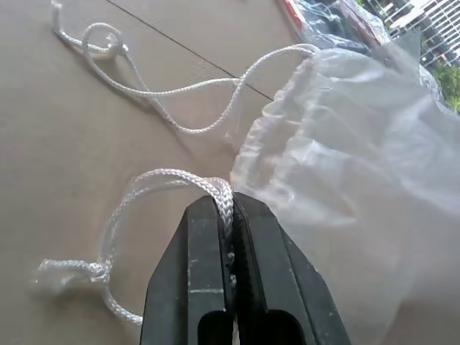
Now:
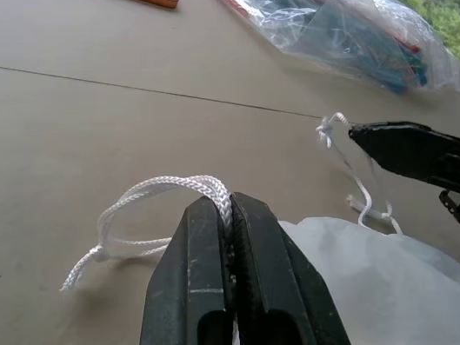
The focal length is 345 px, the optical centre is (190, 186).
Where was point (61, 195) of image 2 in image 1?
[141, 141]
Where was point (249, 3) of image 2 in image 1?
[304, 15]
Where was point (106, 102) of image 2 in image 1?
[181, 63]
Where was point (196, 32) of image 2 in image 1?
[255, 24]
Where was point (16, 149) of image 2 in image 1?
[104, 79]
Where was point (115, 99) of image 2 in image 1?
[189, 63]
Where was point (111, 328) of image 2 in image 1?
hidden
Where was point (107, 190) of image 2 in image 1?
[180, 151]
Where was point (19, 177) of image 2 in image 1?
[106, 110]
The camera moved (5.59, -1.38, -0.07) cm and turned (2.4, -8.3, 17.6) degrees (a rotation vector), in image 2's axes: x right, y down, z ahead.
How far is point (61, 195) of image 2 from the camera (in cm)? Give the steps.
Match in image 1: (141, 141)
Lens distortion: small
Corrected for the turn = (141, 141) rotated by (-2.4, 8.3, -17.6) degrees = (182, 165)
Disparity in x = 182 - 61 = 121 px
Pixels from centre = 182 - 190 = -8 px
Depth = (focal length · move right - pixels from centre · move ahead) / disparity = (345 · 5.59 - (-8) · (-0.07)) / 121 = (1928.55 - 0.56) / 121 = 1927.99 / 121 = 15.9 cm
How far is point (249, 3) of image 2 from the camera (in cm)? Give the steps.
Match in image 1: (304, 15)
Lens distortion: small
Corrected for the turn = (304, 15) rotated by (-2.4, 8.3, -17.6) degrees = (300, -10)
Disparity in x = 300 - 249 = 51 px
Pixels from centre = 300 - 190 = 110 px
Depth = (focal length · move right - pixels from centre · move ahead) / disparity = (345 · 5.59 - 110 · (-0.07)) / 51 = (1928.55 - (-7.7)) / 51 = 1936.25 / 51 = 38.0 cm
